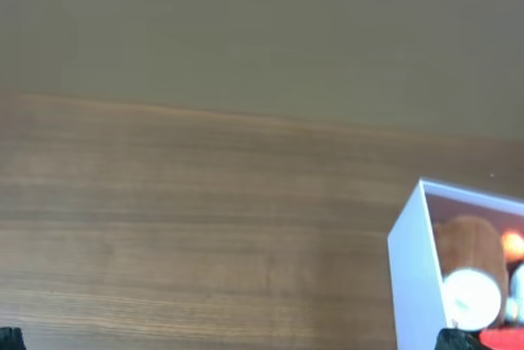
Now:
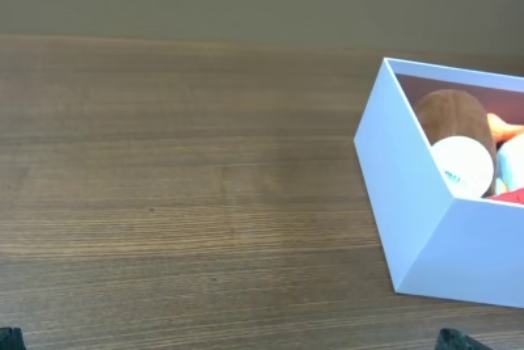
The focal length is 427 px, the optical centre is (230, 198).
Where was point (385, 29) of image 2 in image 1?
[433, 116]
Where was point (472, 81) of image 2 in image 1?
[498, 207]
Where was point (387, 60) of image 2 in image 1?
[421, 182]
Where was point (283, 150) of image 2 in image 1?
[324, 243]
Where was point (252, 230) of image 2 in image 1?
[289, 323]
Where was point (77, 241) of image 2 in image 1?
[151, 320]
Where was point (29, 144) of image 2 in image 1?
[115, 221]
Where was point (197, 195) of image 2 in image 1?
[247, 285]
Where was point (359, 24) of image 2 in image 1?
[409, 111]
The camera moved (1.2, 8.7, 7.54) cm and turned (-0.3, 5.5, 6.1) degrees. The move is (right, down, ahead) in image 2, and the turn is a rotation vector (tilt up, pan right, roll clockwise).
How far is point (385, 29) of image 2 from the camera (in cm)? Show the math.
Same point in image 1: (433, 116)
Lens distortion: small
With the camera's turn undone = (433, 116) rotated by (0.3, -5.5, -6.1) degrees = (376, 99)
Disparity in y = 99 - 29 = 70 px
Pixels from centre = 99 - 198 = -99 px
Depth = (focal length × move down - pixels from centre × move ahead) / disparity = (427 × 8.7 - (-99) × 7.54) / 70 = (3714.9 - (-746.46)) / 70 = 4461.36 / 70 = 63.7 cm
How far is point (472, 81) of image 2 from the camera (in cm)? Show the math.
Same point in image 1: (498, 207)
Lens distortion: small
With the camera's turn undone = (498, 207) rotated by (0.3, -5.5, -6.1) degrees = (443, 179)
Disparity in y = 179 - 81 = 98 px
Pixels from centre = 179 - 198 = -19 px
Depth = (focal length × move down - pixels from centre × move ahead) / disparity = (427 × 8.7 - (-19) × 7.54) / 98 = (3714.9 - (-143.26)) / 98 = 3858.16 / 98 = 39.4 cm
